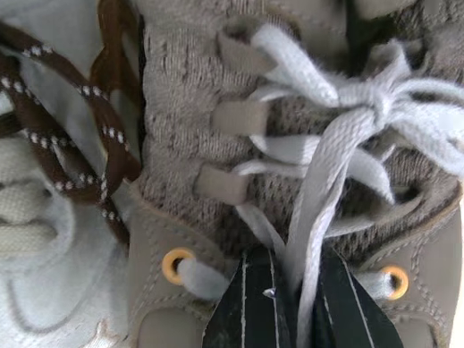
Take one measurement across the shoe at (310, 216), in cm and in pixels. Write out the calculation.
Physical size ~ 8.5 cm
Edges: (135, 211), (459, 221)
Size in pixels = sqrt((459 - 135)**2 + (221 - 211)**2) = 324 px
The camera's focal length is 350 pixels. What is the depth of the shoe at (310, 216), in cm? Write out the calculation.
Depth = focal length * physical size / size in pixels = 350 * 8.5 / 324 = 9.2 cm
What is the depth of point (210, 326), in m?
0.065
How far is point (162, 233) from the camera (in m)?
0.095
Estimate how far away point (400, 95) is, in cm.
7.6
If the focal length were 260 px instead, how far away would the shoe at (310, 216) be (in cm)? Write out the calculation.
Depth = focal length * physical size / size in pixels = 260 * 8.5 / 324 = 6.8 cm
